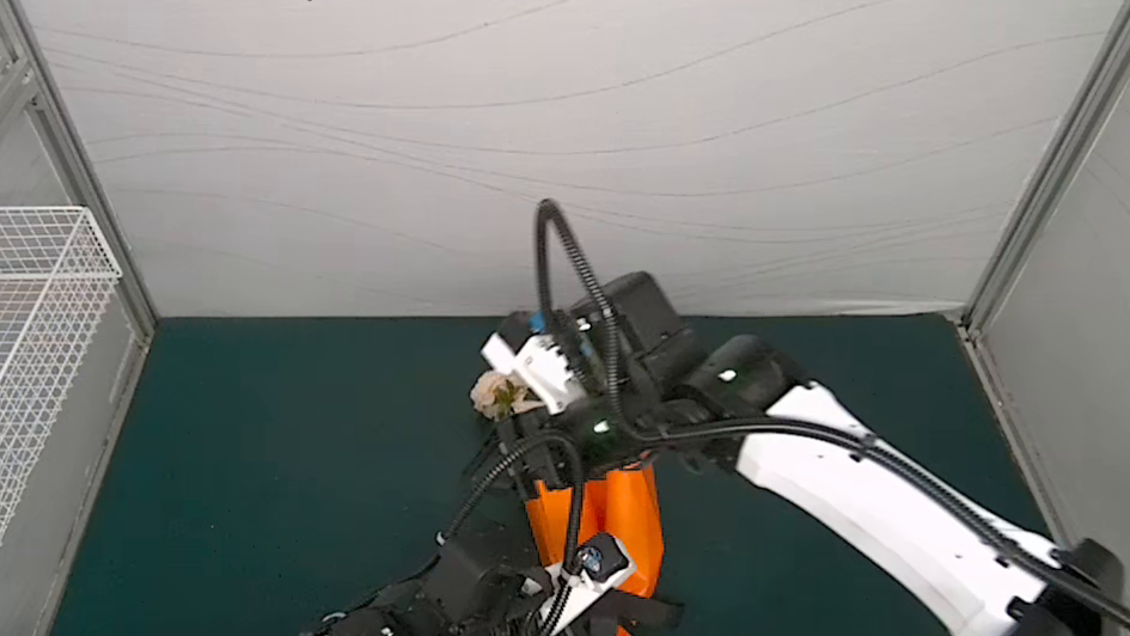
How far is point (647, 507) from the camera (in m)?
0.936
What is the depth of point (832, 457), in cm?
53.1
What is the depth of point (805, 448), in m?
0.536
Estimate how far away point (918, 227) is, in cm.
117.3
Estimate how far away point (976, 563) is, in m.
0.487
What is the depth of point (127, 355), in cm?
123.0
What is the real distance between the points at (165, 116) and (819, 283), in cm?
88.1
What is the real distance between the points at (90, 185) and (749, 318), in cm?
87.8
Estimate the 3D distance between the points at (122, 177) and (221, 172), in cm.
12.4
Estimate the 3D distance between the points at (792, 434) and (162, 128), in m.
0.838
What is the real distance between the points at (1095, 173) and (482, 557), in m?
0.906
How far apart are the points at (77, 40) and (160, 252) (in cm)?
29.6
